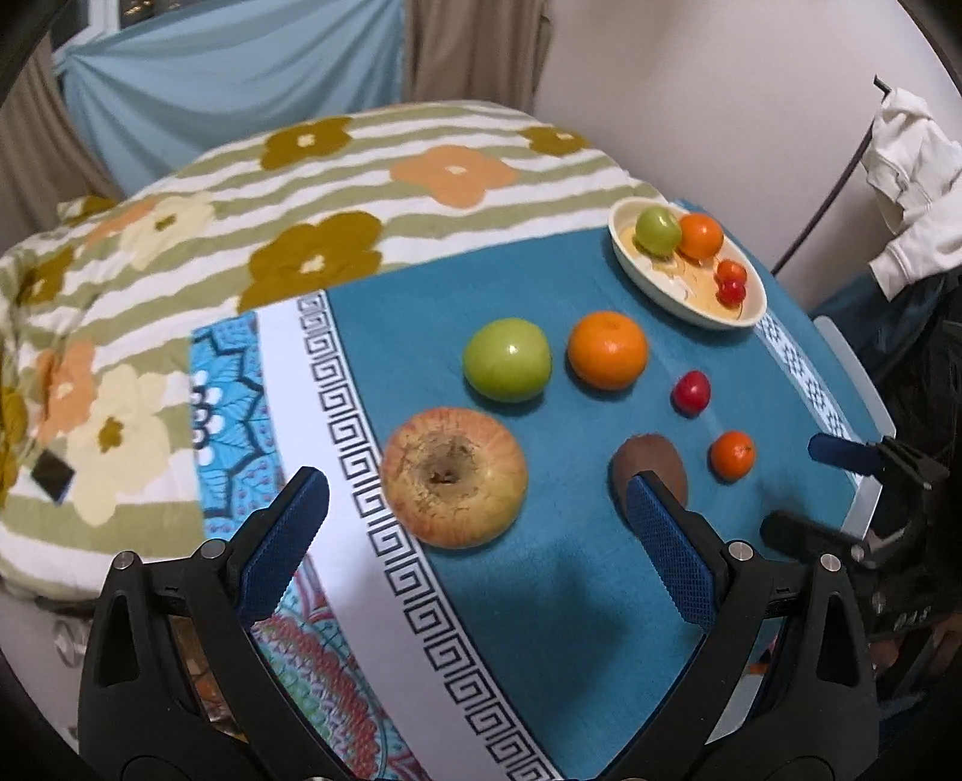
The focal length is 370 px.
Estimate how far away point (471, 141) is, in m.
0.856
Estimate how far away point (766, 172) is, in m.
0.625
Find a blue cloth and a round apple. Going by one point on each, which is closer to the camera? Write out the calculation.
Blue cloth: at (566, 608), depth ≈ 17.5 cm
Round apple: at (505, 359), depth ≈ 21.4 cm
Comparison: 17.5 < 21.4
Answer: blue cloth
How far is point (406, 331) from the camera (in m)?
0.273
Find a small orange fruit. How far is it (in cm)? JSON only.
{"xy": [606, 343], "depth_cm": 23.3}
